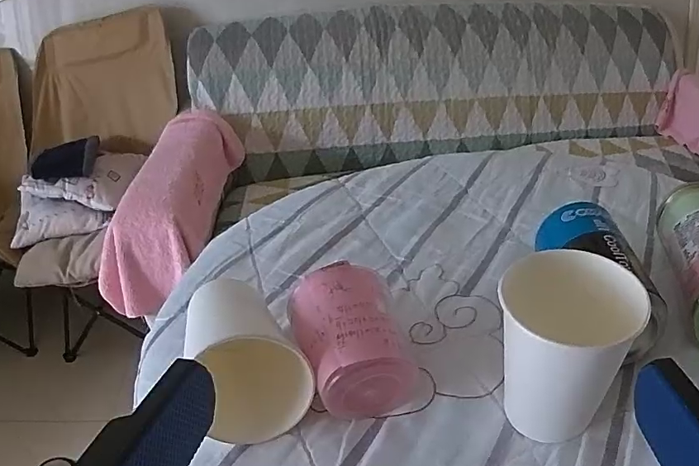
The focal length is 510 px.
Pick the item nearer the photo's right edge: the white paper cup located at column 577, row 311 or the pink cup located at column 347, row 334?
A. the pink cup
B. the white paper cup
B
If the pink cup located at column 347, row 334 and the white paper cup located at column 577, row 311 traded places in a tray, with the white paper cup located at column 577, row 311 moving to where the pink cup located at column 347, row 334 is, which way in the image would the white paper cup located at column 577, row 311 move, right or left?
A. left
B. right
A
